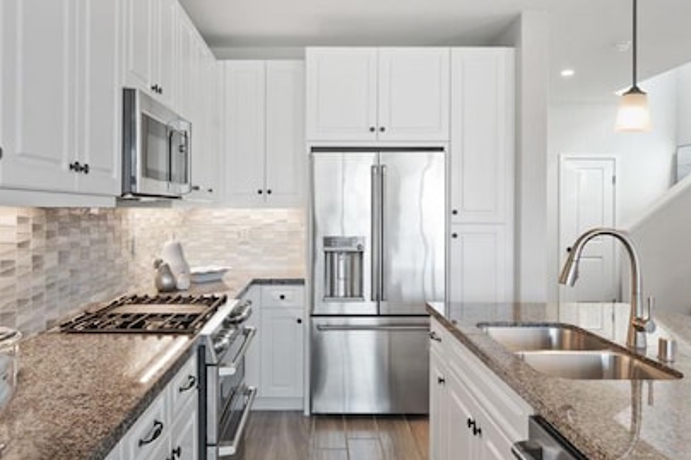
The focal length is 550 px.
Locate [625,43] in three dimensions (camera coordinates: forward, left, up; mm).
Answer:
(4407, -2274, 1513)

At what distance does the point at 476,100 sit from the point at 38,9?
2.90 m

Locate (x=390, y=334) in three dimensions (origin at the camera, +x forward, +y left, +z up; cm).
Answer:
(370, -31, -70)

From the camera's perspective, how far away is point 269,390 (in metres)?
3.82

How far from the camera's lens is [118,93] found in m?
2.02

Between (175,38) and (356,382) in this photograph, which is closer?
(175,38)

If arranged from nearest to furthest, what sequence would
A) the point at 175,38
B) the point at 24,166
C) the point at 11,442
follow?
the point at 11,442
the point at 24,166
the point at 175,38

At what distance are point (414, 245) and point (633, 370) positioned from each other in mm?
2060

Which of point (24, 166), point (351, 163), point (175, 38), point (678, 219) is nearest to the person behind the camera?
point (24, 166)

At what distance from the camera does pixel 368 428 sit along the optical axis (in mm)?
3552

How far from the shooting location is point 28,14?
1371mm

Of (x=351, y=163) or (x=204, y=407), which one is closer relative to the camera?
(x=204, y=407)

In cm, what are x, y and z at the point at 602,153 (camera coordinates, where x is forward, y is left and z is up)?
(744, -353, 105)

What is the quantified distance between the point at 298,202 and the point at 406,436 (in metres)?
1.78

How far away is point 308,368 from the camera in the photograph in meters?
3.75

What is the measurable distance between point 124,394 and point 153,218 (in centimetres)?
232

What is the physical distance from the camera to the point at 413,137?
376 cm

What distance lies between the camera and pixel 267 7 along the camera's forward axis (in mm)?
3631

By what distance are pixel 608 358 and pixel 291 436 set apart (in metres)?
2.14

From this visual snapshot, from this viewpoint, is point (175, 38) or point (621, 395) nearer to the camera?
point (621, 395)

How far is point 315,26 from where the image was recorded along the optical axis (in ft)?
13.0

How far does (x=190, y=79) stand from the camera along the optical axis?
10.5ft

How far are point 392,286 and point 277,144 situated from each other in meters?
1.35
